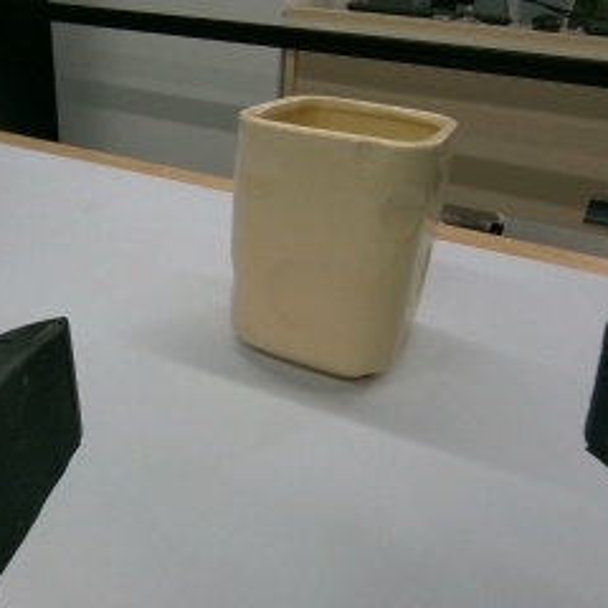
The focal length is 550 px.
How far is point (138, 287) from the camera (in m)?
0.317
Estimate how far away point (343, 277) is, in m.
0.222
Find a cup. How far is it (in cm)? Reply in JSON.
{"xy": [338, 158], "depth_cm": 20.2}
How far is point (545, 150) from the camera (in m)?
1.272
